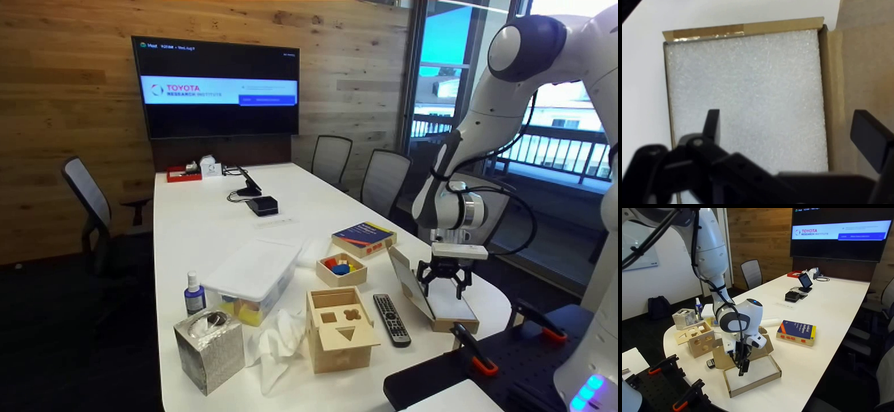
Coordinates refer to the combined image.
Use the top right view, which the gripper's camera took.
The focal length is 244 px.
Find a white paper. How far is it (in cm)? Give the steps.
Pixel: (747, 69)
Edge pixels: (670, 112), (823, 100)
Apparent size = sqrt((823 - 670)^2 + (112 - 100)^2) = 153 px
Physical size: about 12.2 cm
Depth = focal length * physical size / apparent size = 244 * 12.2 / 153 = 19.5 cm
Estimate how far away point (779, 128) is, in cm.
19.6
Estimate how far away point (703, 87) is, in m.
0.20
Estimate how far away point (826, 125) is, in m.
0.20
